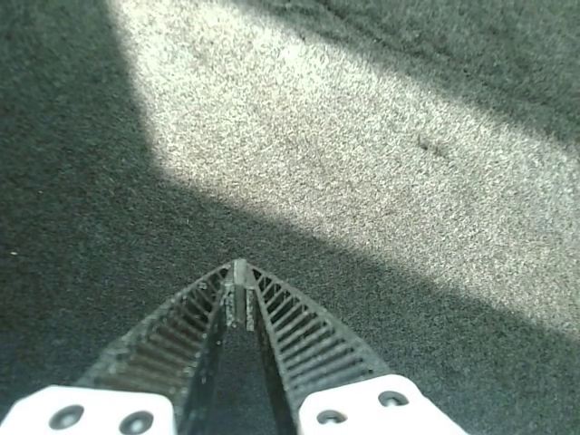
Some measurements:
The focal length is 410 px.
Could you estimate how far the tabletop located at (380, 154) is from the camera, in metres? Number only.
0.16

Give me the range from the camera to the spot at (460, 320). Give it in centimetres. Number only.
16

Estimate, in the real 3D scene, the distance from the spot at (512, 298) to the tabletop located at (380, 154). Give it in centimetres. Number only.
8

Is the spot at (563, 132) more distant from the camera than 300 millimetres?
No

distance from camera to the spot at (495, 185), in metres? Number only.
0.16

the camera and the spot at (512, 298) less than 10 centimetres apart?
No

